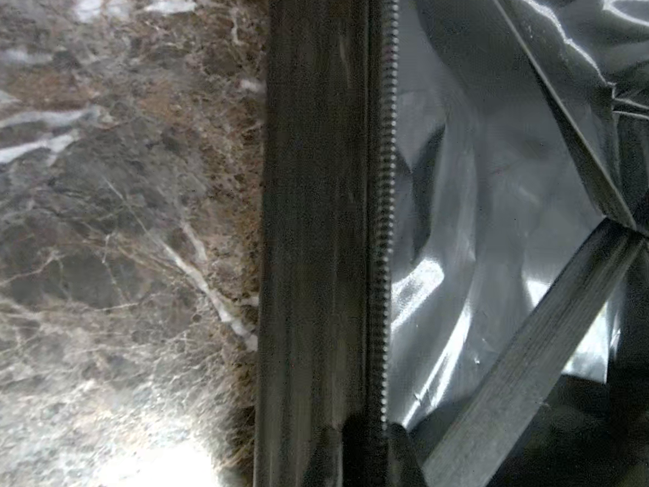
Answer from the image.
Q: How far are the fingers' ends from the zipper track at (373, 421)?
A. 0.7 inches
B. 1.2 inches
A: A
